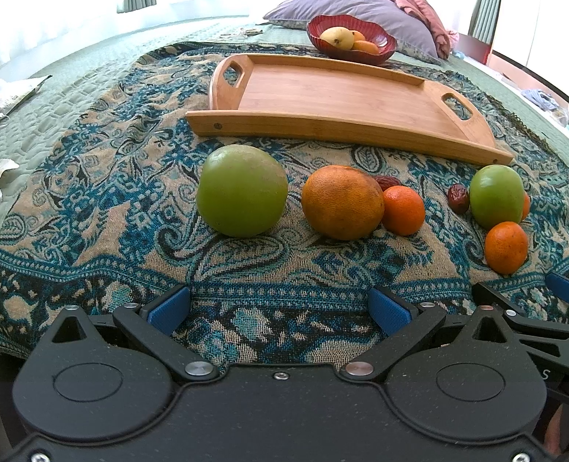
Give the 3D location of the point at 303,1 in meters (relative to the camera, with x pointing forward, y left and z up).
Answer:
(0.764, -0.077, 0.873)

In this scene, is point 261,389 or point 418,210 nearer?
point 261,389

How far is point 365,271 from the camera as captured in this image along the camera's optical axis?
0.16 meters

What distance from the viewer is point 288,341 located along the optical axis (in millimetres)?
127

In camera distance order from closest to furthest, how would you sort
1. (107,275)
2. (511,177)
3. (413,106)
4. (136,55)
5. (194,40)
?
1. (107,275)
2. (511,177)
3. (413,106)
4. (136,55)
5. (194,40)

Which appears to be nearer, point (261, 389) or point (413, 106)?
point (261, 389)

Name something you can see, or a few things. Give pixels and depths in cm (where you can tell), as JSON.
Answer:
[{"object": "small tangerine", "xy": [404, 210], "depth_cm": 16.6}, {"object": "green quilted bed", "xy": [63, 84]}, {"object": "green apple", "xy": [242, 190], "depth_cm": 14.3}, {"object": "patterned blue cloth", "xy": [99, 198], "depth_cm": 18.2}]

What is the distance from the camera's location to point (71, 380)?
0.04m

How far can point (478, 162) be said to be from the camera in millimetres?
253

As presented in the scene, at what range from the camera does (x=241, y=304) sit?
0.458 ft

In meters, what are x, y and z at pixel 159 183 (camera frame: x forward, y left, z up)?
(0.196, 0.097, 0.037)

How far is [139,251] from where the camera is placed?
6.01 inches

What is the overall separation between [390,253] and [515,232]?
0.10 meters

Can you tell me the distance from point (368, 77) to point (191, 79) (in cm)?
28.8

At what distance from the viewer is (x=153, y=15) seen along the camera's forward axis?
1188 millimetres

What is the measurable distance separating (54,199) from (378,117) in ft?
1.16

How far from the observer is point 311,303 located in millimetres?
142

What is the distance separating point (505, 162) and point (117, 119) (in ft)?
1.60
